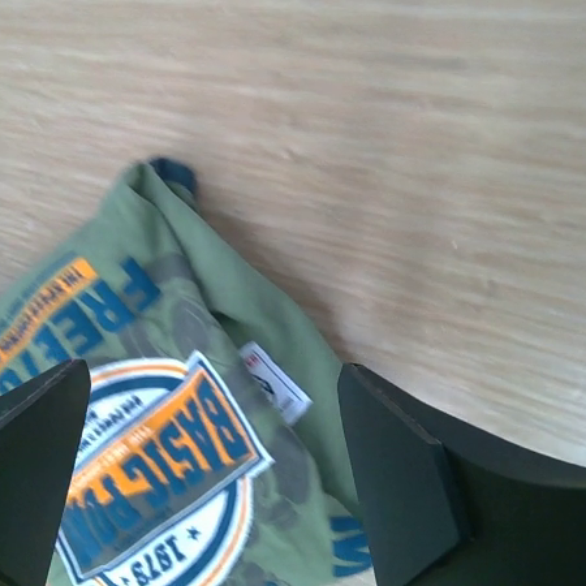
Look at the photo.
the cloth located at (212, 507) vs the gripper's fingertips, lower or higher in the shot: Lower
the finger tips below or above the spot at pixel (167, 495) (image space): Above
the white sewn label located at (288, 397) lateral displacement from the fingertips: Right 0.035 m
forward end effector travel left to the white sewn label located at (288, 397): 0.039 m
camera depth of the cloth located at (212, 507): 0.247 m
